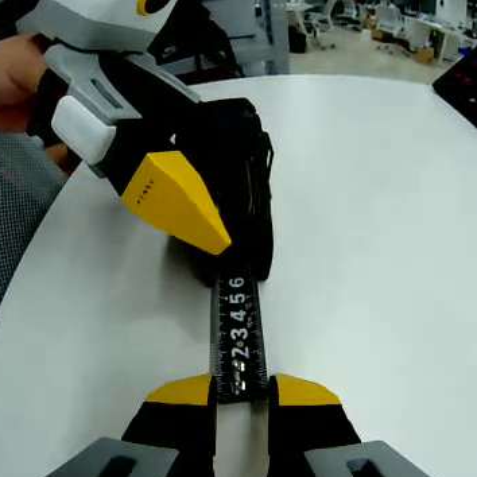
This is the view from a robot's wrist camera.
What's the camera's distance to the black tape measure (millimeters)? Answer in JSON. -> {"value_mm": 124}
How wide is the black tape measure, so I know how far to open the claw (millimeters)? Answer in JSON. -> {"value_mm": 22}
